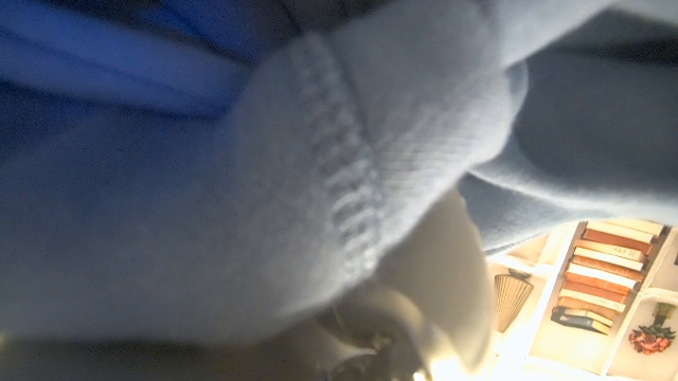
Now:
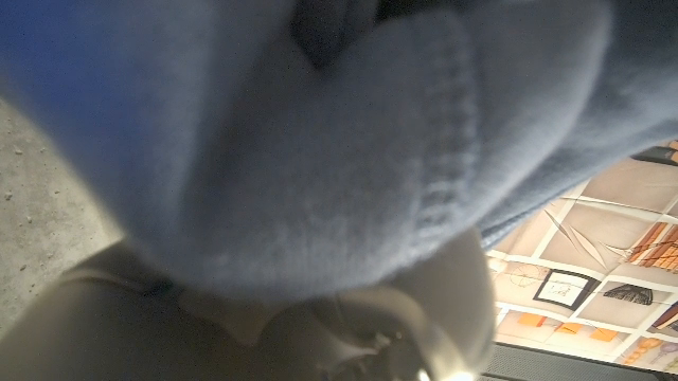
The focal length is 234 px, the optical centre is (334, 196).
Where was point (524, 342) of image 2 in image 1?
out of view
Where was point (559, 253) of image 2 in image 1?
out of view
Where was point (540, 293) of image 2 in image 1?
out of view
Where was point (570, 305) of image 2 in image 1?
out of view
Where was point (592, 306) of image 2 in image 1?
out of view
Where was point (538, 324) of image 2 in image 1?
out of view
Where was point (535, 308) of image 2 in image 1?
out of view
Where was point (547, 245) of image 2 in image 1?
out of view
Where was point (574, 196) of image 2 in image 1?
[523, 356]
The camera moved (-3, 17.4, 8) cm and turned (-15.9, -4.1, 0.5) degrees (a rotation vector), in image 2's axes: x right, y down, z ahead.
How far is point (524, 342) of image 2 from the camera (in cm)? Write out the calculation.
Match in image 1: out of view, so can't triangulate
Depth by eye ≈ 65.4 cm
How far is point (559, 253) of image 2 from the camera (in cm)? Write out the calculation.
Match in image 1: out of view, so can't triangulate
Depth by eye ≈ 53.2 cm
